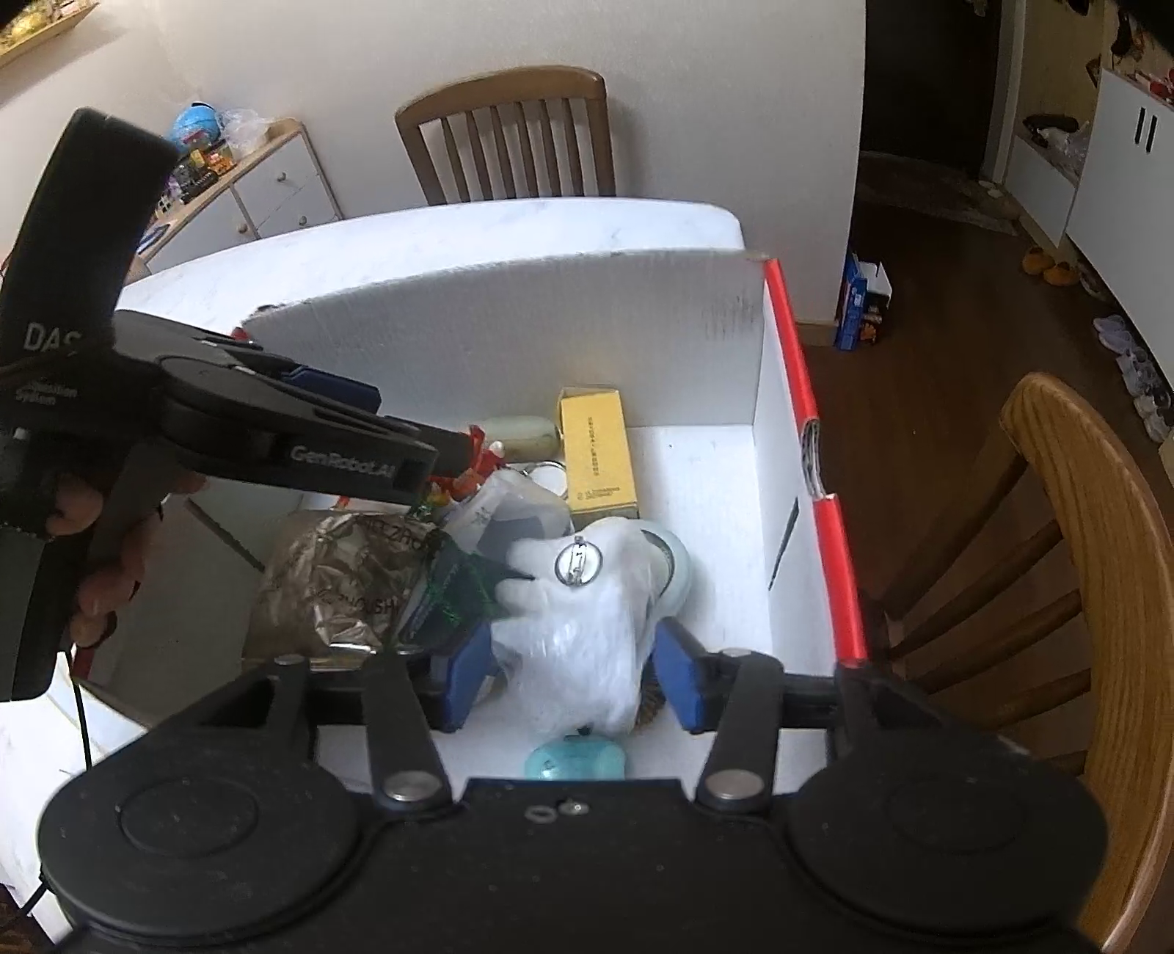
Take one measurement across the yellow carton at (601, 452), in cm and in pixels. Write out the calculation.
Physical size: about 3.2 cm
Endpoints: (563, 457), (630, 449)
Size in the image = sqrt((630 - 563)^2 + (457 - 449)^2) = 67 px
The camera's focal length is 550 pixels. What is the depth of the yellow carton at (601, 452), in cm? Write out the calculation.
Distance from the camera = focal length * physical size / size in the image = 550 * 3.2 / 67 = 26.3 cm
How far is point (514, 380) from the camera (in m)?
0.282
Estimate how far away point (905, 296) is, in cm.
143.4
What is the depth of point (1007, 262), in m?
1.497
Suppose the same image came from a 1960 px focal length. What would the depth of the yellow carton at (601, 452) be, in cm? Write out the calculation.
Distance from the camera = focal length * physical size / size in the image = 1960 * 3.2 / 67 = 93.6 cm
